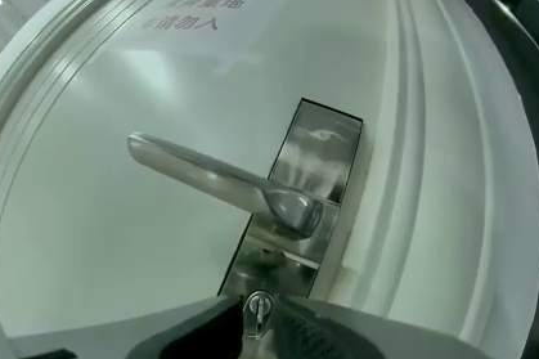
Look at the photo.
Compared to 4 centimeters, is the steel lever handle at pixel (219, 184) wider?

no

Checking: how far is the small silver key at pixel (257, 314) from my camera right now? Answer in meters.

0.14 meters

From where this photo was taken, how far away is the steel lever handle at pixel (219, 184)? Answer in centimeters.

11 centimeters

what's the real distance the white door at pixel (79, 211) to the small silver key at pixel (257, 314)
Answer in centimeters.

23 centimeters

